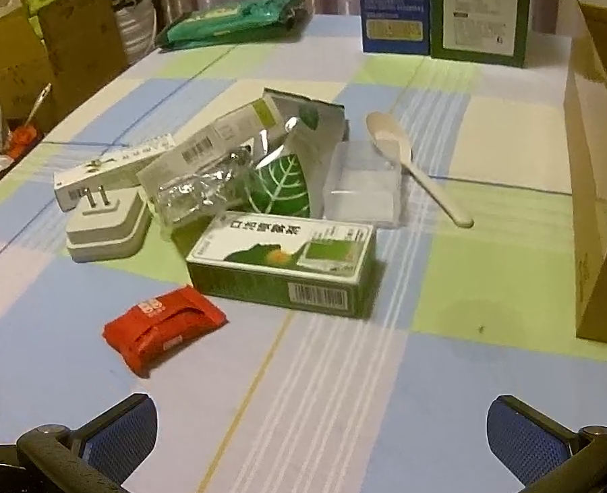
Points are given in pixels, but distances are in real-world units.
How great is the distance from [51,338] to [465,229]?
0.312 meters

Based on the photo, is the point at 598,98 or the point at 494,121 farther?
the point at 494,121

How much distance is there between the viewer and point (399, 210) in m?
0.389

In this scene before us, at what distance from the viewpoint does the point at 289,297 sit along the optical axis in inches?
12.44

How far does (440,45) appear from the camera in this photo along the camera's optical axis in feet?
1.981

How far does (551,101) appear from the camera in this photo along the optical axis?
20.13 inches

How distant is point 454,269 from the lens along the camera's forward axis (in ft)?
1.101

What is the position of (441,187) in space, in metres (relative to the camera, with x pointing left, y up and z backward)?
(-0.113, 0.050, -0.406)

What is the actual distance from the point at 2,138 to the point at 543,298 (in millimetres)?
1275

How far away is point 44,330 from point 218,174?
0.169 metres

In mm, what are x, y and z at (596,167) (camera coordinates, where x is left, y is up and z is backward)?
(-187, 53, -283)

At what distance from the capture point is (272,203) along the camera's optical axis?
0.377 metres

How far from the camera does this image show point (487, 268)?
33.2 centimetres

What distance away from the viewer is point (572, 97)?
0.425 m

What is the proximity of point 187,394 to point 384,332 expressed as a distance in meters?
0.122

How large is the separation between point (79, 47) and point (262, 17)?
825 mm

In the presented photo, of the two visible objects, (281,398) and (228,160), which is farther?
(228,160)

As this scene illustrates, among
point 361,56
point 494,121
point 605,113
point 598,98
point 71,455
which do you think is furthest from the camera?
point 361,56

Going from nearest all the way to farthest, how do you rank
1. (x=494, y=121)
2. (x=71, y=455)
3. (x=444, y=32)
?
(x=71, y=455), (x=494, y=121), (x=444, y=32)

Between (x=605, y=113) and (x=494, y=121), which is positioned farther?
(x=494, y=121)

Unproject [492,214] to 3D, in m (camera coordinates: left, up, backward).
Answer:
(-0.146, 0.026, -0.375)

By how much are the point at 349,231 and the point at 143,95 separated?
0.432m

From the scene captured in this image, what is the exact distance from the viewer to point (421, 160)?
441mm
